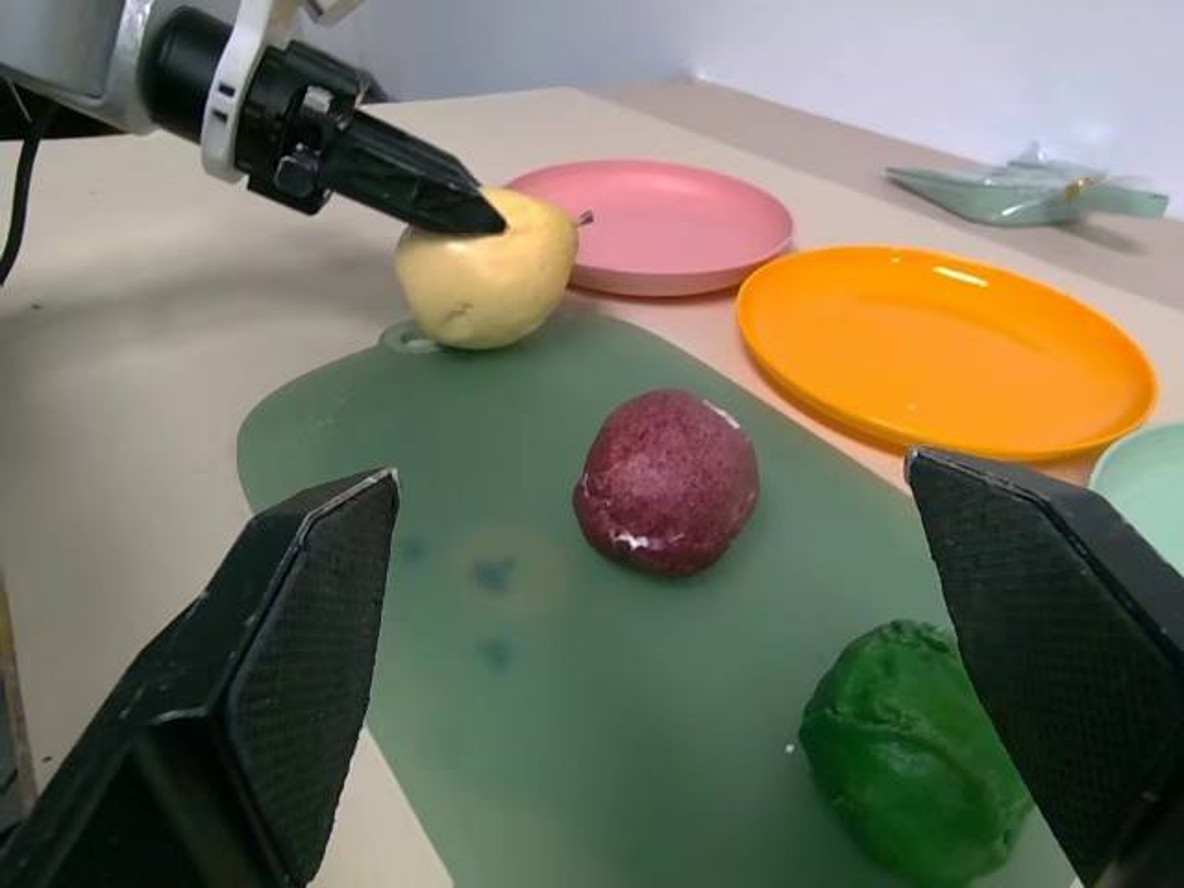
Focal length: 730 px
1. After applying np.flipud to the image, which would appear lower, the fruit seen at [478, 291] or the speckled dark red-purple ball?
the fruit
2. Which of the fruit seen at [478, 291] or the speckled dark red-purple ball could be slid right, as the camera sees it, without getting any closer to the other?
the speckled dark red-purple ball
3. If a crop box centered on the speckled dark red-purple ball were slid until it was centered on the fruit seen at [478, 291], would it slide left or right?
left
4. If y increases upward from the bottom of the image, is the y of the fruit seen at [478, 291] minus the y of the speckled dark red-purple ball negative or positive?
positive
